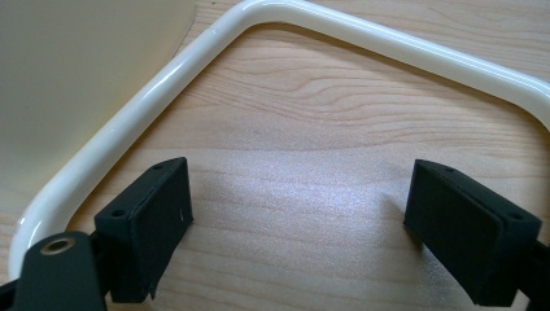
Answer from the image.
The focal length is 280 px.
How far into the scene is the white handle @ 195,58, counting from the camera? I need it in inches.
around 5.1 in
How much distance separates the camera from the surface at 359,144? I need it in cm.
around 11.7 cm
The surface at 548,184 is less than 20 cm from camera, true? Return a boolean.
true
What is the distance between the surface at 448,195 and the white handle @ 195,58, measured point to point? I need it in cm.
around 11.3 cm
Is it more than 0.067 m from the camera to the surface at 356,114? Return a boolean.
true
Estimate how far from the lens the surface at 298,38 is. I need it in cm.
around 14.8 cm
